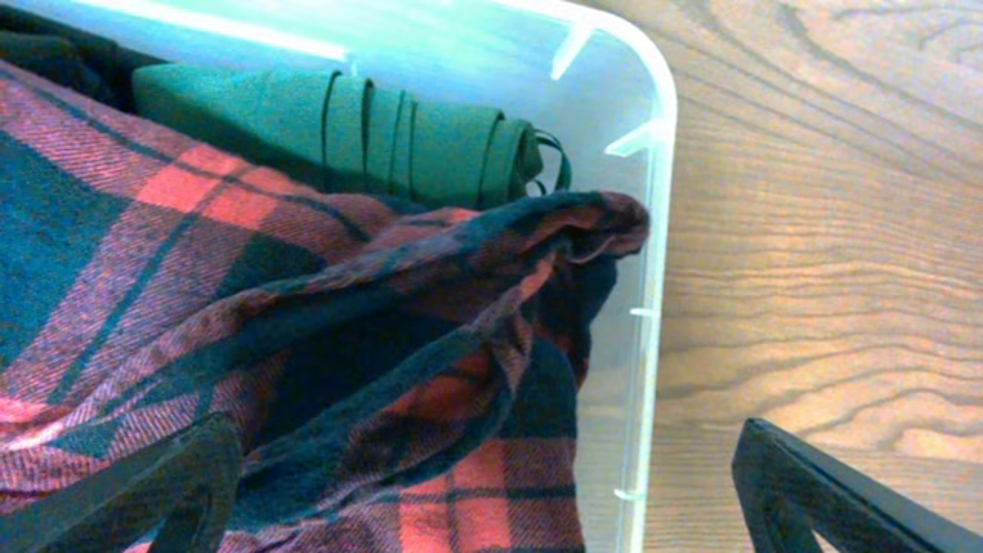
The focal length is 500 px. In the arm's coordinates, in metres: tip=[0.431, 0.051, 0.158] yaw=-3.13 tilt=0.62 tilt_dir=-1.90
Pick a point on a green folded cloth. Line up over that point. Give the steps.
Green folded cloth: at (384, 139)
Where the gripper would land: (455, 430)
Gap right in the picture ≈ -0.020 m
Gap up in the picture ≈ 0.087 m
Picture right, in the arm's axes = (cos(yaw), sin(yaw)) = (cos(-3.13), sin(-3.13)) = (-1.000, -0.012)
Picture up, in the arm's axes = (-sin(yaw), cos(yaw)) = (0.012, -1.000)
Move = gap right · picture right + gap up · picture up = -0.020 · (-1.000, -0.012) + 0.087 · (0.012, -1.000) = (0.021, -0.087) m
Target = tip + move = (0.431, 0.051) + (0.021, -0.087) = (0.452, -0.036) m
Distance to move = √(0.021² + (-0.087)²) = 0.089 m
Already lined up (within 0.02 m)? 0.089 ≥ 0.02, so no
